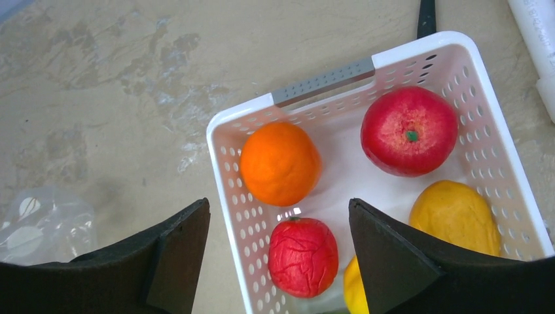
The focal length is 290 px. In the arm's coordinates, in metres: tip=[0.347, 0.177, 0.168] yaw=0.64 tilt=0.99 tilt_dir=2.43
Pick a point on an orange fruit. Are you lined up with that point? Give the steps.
Orange fruit: at (280, 160)
Where the gripper would land, going straight down: (326, 206)
Error right in the image ≈ -0.024 m
Error up in the image ≈ 0.038 m
Image right, in the arm's axes = (cos(yaw), sin(yaw)) = (cos(0.64), sin(0.64)) = (0.802, 0.597)
Image up, in the arm's axes = (-sin(yaw), cos(yaw)) = (-0.597, 0.802)
Move = error right * image right + error up * image up = -0.024 * (0.802, 0.597) + 0.038 * (-0.597, 0.802) = (-0.042, 0.016) m
Goal = tip + move = (0.347, 0.177) + (-0.042, 0.016) = (0.305, 0.193) m
Length of the move = sqrt((-0.042)^2 + 0.016^2) = 0.045 m
Lined up (within 0.02 m)? 0.045 >= 0.02, so no
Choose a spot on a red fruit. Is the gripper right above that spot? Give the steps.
Red fruit: at (409, 131)
Where the gripper would land, going straight down: (326, 206)
Error right in the image ≈ 0.074 m
Error up in the image ≈ 0.056 m
Image right, in the arm's axes = (cos(yaw), sin(yaw)) = (cos(0.64), sin(0.64)) = (0.802, 0.597)
Image up, in the arm's axes = (-sin(yaw), cos(yaw)) = (-0.597, 0.802)
Move = error right * image right + error up * image up = 0.074 * (0.802, 0.597) + 0.056 * (-0.597, 0.802) = (0.026, 0.089) m
Goal = tip + move = (0.347, 0.177) + (0.026, 0.089) = (0.373, 0.266) m
Length of the move = sqrt(0.026^2 + 0.089^2) = 0.093 m
Lined up (within 0.02 m)? 0.093 >= 0.02, so no
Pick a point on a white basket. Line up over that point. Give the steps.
White basket: at (436, 62)
Where the gripper would land, going straight down: (326, 206)
Error right in the image ≈ 0.097 m
Error up in the image ≈ 0.111 m
Image right, in the arm's axes = (cos(yaw), sin(yaw)) = (cos(0.64), sin(0.64)) = (0.802, 0.597)
Image up, in the arm's axes = (-sin(yaw), cos(yaw)) = (-0.597, 0.802)
Move = error right * image right + error up * image up = 0.097 * (0.802, 0.597) + 0.111 * (-0.597, 0.802) = (0.012, 0.147) m
Goal = tip + move = (0.347, 0.177) + (0.012, 0.147) = (0.359, 0.324) m
Length of the move = sqrt(0.012^2 + 0.147^2) = 0.147 m
Already lined up (within 0.02 m)? 0.147 >= 0.02, so no
